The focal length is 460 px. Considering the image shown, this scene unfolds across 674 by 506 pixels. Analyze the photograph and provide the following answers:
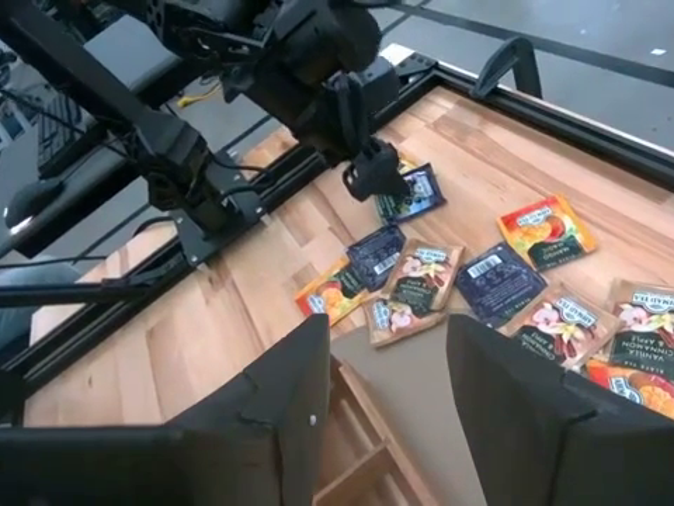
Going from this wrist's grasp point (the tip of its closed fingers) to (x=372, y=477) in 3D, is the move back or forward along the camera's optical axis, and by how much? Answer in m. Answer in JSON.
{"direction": "forward", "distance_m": 0.225}

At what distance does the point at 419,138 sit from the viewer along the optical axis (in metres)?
0.59

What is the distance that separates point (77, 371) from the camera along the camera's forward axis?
0.61 m

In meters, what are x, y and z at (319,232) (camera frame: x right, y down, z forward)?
(-0.021, -0.025, 0.563)

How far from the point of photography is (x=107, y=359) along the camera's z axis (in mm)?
599

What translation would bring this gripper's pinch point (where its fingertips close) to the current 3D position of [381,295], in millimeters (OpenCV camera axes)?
(31, 24, 346)

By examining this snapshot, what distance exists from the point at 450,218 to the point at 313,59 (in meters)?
0.21

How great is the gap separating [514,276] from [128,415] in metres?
0.44

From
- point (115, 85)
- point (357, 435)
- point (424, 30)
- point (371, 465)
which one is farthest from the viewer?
point (424, 30)

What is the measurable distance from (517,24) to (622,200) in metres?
2.15

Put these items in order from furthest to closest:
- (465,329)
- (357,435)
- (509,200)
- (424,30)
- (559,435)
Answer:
(424,30), (509,200), (357,435), (465,329), (559,435)

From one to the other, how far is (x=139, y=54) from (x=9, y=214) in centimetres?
37.5

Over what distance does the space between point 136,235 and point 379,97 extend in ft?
1.63

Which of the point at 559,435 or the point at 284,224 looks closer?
the point at 559,435

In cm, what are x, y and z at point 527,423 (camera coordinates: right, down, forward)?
(2.9, 2.6, 6.8)

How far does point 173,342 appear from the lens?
1.844 feet

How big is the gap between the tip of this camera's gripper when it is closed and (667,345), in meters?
0.30

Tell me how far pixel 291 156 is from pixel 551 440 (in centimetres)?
63.2

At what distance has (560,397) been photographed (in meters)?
0.07

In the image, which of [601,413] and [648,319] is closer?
[601,413]

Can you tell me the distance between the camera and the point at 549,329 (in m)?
0.36

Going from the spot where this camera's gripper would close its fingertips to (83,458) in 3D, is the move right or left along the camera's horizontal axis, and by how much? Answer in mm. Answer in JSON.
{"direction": "left", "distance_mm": 33}

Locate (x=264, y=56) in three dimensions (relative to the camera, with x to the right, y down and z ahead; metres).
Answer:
(-0.061, -0.167, 0.390)

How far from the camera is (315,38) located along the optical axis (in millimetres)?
370

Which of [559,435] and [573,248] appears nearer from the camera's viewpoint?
[559,435]

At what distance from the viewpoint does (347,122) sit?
0.44m

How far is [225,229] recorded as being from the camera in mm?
616
